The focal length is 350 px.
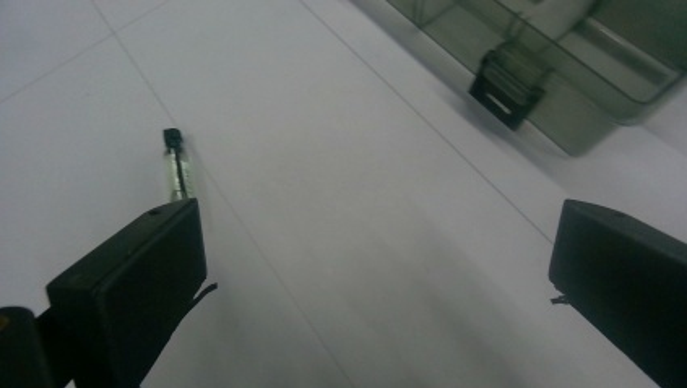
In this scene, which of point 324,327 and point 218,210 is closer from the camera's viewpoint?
point 324,327

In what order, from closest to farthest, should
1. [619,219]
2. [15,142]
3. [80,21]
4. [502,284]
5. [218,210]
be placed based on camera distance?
[619,219]
[502,284]
[218,210]
[15,142]
[80,21]

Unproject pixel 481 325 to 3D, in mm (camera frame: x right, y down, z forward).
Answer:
(51, 48, 129)

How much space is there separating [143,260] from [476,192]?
0.123 m

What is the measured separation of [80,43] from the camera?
19.6 centimetres

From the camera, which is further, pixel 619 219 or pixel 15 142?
pixel 15 142

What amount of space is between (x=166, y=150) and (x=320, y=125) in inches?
2.87

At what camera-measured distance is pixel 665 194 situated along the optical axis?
13.9cm

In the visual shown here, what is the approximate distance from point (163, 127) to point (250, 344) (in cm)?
11.1

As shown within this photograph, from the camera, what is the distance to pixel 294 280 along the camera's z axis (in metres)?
0.141

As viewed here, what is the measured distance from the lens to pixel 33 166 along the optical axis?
17.1 cm

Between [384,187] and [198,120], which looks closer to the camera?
[384,187]

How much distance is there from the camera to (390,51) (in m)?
0.174

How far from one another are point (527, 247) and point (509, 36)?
3.11 inches

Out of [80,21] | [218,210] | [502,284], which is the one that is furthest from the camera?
[80,21]

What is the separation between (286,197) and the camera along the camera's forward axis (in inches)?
6.03

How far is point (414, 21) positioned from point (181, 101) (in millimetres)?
123

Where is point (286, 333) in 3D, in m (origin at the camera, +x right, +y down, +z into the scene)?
(-0.022, 0.053, 0.134)

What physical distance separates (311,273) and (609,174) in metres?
0.128

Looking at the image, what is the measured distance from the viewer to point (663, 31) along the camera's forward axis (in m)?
0.146

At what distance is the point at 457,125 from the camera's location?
15.7 centimetres

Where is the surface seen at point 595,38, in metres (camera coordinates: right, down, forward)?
(0.117, -0.072, 0.163)

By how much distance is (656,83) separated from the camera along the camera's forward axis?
0.152m
